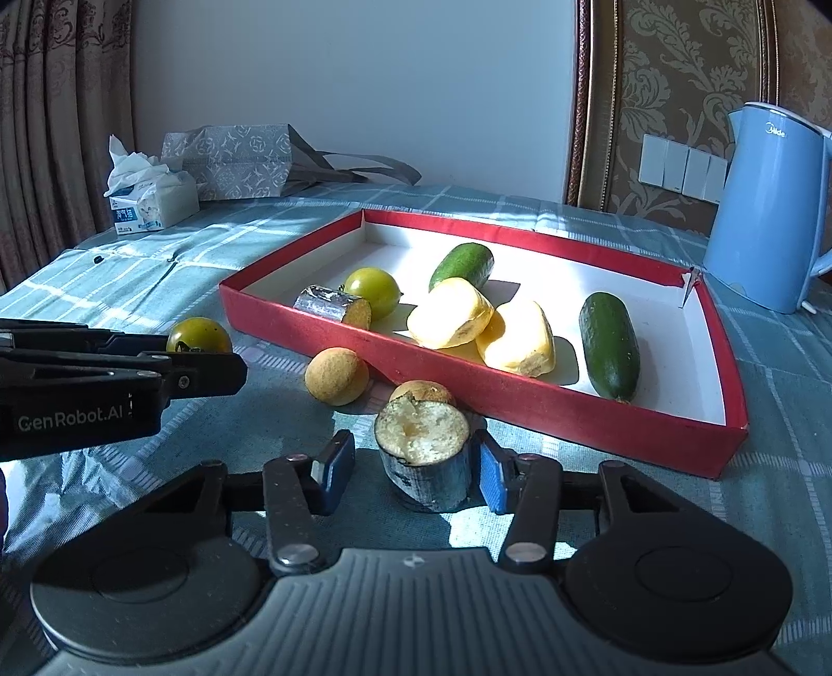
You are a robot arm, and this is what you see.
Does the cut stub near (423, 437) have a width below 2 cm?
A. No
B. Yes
A. No

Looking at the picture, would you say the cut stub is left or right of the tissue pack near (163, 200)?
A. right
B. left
A. right

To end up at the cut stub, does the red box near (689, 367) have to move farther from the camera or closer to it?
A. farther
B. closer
B. closer

